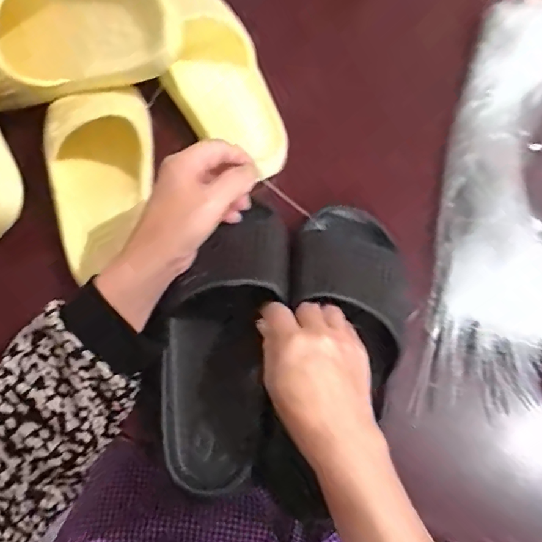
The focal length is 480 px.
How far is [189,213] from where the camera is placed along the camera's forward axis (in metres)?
0.364

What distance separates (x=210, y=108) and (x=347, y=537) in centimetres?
41.7

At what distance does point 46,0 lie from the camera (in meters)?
0.484

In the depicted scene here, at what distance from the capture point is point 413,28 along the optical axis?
103.3 centimetres

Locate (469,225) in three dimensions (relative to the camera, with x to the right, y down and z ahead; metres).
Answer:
(0.194, -0.042, 0.493)

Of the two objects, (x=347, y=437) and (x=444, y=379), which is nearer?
(x=347, y=437)

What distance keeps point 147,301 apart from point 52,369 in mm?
87

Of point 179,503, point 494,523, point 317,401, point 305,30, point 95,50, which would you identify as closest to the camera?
point 317,401

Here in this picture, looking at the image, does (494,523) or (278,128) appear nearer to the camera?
(494,523)

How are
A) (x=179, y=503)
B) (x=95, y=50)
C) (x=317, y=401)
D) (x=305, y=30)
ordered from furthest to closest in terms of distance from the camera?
(x=305, y=30) > (x=179, y=503) > (x=95, y=50) > (x=317, y=401)

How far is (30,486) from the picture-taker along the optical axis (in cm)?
33.0

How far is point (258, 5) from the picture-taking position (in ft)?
3.352

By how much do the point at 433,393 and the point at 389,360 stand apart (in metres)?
0.049

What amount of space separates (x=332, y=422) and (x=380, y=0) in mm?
937

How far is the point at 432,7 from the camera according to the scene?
1003 mm

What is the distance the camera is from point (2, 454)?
0.319 m

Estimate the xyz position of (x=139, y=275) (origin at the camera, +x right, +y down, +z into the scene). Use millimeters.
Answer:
(-101, 5, 361)

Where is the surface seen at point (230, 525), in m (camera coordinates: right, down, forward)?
(-0.049, 0.308, 0.544)

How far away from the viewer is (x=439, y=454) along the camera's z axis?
415mm

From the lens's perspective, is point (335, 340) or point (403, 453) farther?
point (403, 453)

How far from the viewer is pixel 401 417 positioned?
419 millimetres

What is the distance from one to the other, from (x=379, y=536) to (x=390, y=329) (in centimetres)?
15.8

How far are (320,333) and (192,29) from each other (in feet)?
1.083
